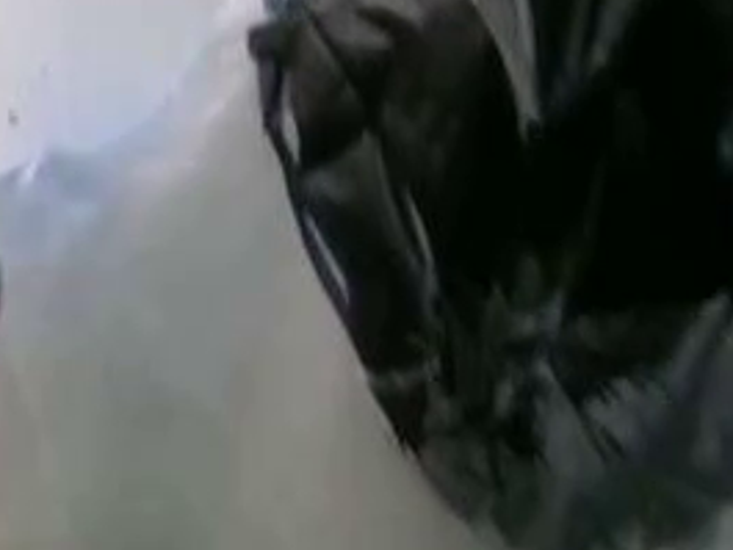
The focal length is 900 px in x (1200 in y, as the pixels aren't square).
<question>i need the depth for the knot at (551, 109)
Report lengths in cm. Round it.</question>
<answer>12</answer>
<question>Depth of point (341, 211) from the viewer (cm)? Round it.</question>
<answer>14</answer>
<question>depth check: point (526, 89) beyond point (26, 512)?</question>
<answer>no</answer>
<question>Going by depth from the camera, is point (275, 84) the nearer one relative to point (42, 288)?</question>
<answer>yes</answer>
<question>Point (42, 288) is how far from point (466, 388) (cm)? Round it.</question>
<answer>9</answer>
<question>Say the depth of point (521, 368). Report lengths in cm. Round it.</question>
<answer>13</answer>
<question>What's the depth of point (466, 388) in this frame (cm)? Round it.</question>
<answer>13</answer>
